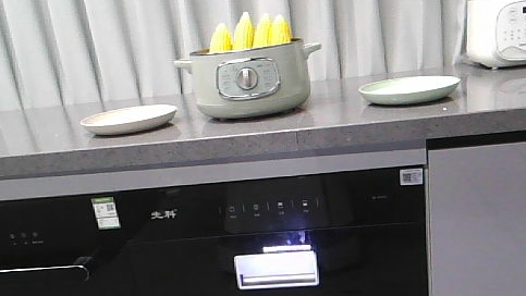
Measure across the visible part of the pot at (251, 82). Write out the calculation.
Actual size ≈ 12.3 cm
Edges: (247, 49), (255, 115)
Size in pixels = √((255 − 247)² + (115 − 49)²) = 66 px
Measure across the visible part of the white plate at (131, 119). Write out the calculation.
Actual size ≈ 17.7 cm
Edges: (85, 127), (175, 112)
Size in pixels = √((175 − 85)² + (127 − 112)²) = 91 px
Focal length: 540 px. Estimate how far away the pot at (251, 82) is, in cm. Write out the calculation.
Distance = focal length × actual size / size in pixels = 540 × 12.3 / 66 = 100.6 cm
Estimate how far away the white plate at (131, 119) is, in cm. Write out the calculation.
Distance = focal length × actual size / size in pixels = 540 × 17.7 / 91 = 105.0 cm
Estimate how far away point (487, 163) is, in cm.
94.9
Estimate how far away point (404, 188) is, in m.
0.99
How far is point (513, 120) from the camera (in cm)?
90.8
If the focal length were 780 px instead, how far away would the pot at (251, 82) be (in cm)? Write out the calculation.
Distance = focal length × actual size / size in pixels = 780 × 12.3 / 66 = 145.4 cm
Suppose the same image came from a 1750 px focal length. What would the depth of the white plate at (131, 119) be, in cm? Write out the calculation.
Distance = focal length × actual size / size in pixels = 1750 × 17.7 / 91 = 340.4 cm
